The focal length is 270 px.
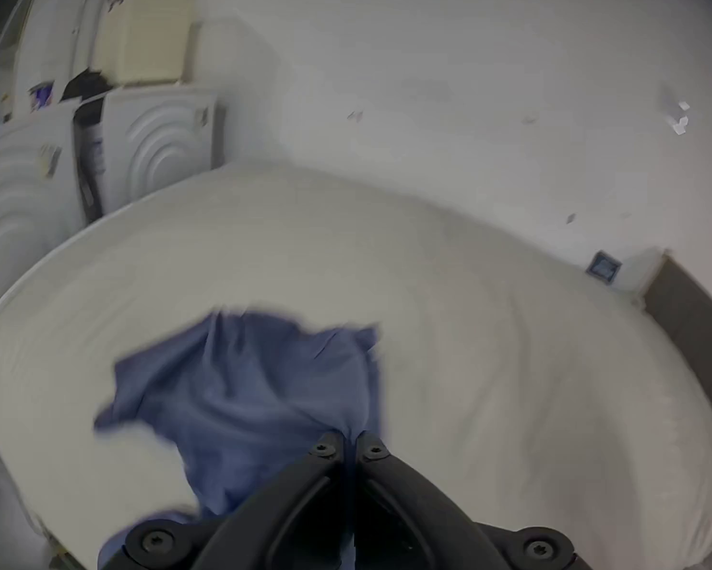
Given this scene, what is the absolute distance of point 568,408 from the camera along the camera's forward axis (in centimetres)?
31.9

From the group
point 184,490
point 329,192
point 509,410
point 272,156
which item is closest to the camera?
point 184,490

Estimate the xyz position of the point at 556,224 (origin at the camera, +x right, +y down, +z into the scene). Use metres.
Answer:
(0.844, -0.277, 0.942)

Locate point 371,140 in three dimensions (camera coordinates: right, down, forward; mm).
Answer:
(59, -576, 998)

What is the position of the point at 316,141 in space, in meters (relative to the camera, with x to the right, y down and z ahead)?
(-0.164, -0.607, 1.049)

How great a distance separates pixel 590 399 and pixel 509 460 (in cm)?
25.9

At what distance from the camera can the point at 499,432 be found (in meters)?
0.27

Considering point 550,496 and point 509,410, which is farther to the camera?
point 509,410

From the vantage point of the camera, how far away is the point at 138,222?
1.596 ft

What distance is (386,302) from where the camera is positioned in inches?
16.79

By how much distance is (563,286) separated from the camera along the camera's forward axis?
69.8 centimetres

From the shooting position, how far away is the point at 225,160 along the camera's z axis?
1177 mm

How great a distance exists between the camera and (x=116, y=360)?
0.786 feet

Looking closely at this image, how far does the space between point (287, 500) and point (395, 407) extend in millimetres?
249

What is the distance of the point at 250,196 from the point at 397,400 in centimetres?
63.2

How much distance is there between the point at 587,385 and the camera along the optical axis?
1.205 ft

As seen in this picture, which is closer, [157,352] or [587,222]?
[157,352]

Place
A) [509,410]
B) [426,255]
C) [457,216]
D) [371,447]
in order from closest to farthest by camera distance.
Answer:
1. [371,447]
2. [509,410]
3. [426,255]
4. [457,216]

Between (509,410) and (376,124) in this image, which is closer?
(509,410)

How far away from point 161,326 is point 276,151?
1.04 m

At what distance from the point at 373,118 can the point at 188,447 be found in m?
1.12

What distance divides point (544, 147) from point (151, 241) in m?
1.27

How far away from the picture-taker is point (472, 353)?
375 mm
